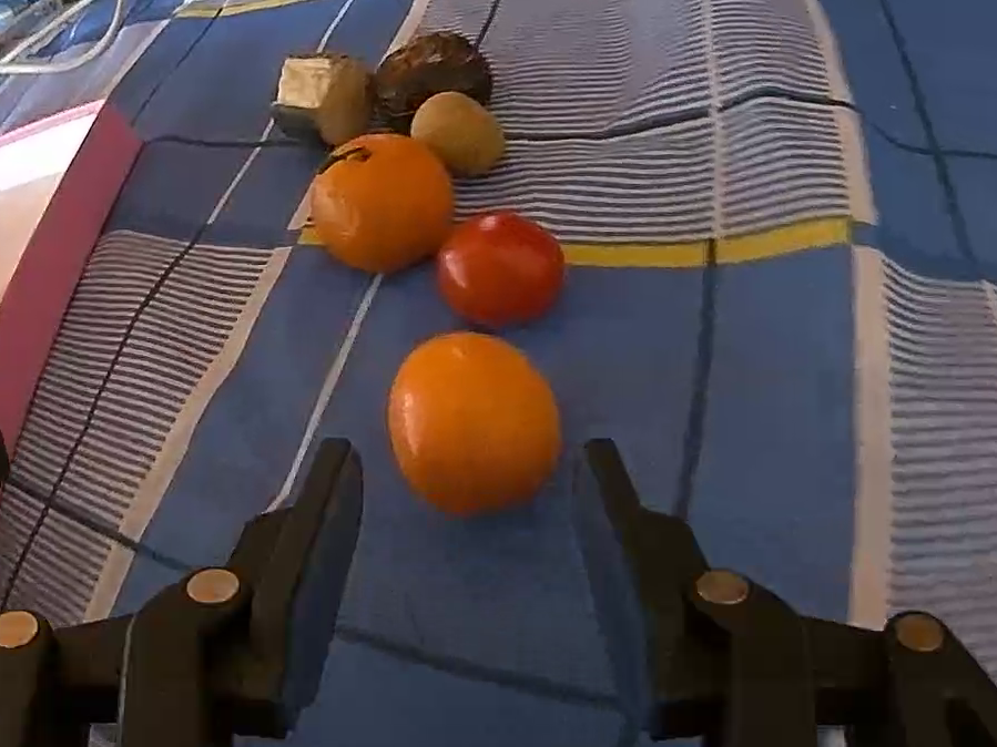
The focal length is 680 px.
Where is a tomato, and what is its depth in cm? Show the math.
Pixel: (500, 267)
Opposite edges: (437, 280), (565, 258)
Size in pixels = sqrt((565 - 437)**2 + (280 - 258)**2) = 130 px
Real size ~ 3.2 cm
Distance from the camera = focal length * real size / size in pixels = 680 * 3.2 / 130 = 16.7 cm
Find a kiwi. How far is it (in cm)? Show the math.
Pixel: (459, 131)
Opposite edges: (424, 101), (497, 164)
Size in pixels = sqrt((497 - 424)**2 + (164 - 101)**2) = 96 px
Real size ~ 3.0 cm
Distance from the camera = focal length * real size / size in pixels = 680 * 3.0 / 96 = 21.2 cm
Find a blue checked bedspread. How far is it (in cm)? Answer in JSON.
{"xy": [980, 190], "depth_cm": 15.3}
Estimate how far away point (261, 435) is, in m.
0.171
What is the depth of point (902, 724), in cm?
4.9
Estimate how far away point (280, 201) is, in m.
0.232
